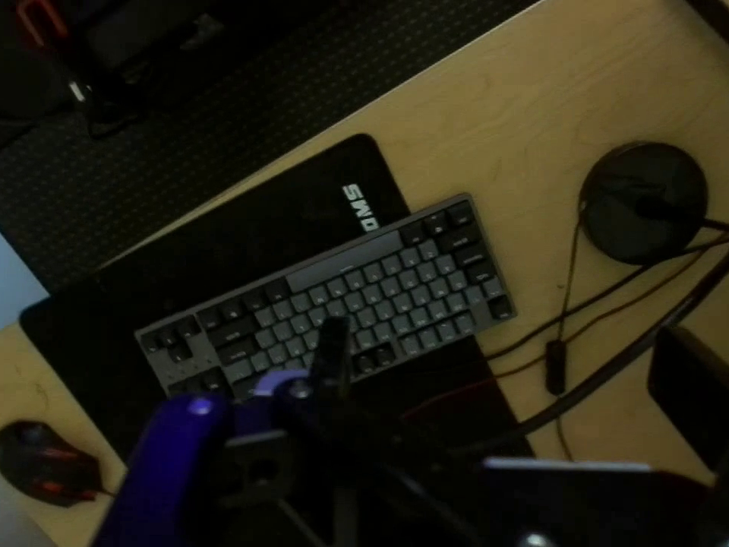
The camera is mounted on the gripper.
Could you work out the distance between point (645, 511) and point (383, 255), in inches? around 17.4 in
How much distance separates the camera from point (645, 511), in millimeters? around 84 mm
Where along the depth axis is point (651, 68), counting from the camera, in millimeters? around 495 mm
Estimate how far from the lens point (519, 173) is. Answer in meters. around 0.524 m
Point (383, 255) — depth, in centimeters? around 52.3 cm
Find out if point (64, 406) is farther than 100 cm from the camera no
